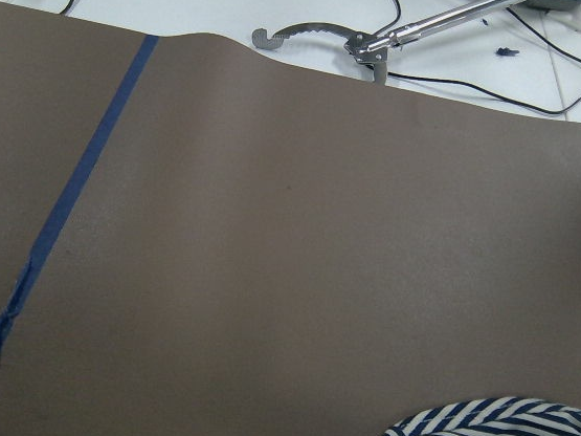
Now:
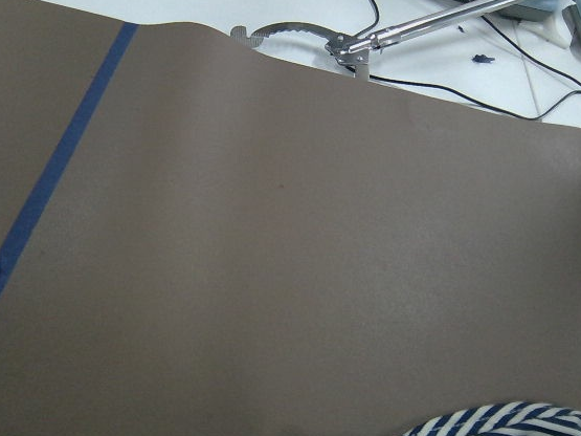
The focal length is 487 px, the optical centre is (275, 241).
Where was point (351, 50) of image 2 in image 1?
[370, 49]
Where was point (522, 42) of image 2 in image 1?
[549, 33]
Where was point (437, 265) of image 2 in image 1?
[437, 264]
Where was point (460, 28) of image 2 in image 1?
[483, 21]
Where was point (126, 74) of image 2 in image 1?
[145, 85]
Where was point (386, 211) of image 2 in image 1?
[390, 211]
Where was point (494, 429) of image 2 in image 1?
[484, 422]
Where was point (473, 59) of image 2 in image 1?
[497, 52]
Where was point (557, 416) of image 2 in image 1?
[548, 412]
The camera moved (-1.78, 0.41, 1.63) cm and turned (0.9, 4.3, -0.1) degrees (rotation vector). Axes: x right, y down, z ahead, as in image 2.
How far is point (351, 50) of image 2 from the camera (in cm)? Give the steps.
Match in image 1: (370, 49)
Lens distortion: small
Without the rotation = (370, 49) rotated by (-0.9, -4.3, 0.1) degrees = (332, 60)
Disparity in x = 332 - 351 = -19 px
Pixels from centre = 332 - 275 = 57 px
Depth = (focal length * move right - pixels from centre * move ahead) / disparity = (487 * (-1.78) - 57 * 1.63) / (-19) = (-866.86 - 92.91) / (-19) = -959.77 / (-19) = 50.5 cm
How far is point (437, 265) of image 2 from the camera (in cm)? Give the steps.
Match in image 1: (437, 264)
Lens distortion: small
Without the rotation = (437, 264) rotated by (-0.9, -4.3, 0.1) degrees = (397, 271)
Disparity in x = 397 - 437 = -40 px
Pixels from centre = 397 - 275 = 122 px
Depth = (focal length * move right - pixels from centre * move ahead) / disparity = (487 * (-1.78) - 122 * 1.63) / (-40) = (-866.86 - 198.86) / (-40) = -1065.72 / (-40) = 26.6 cm
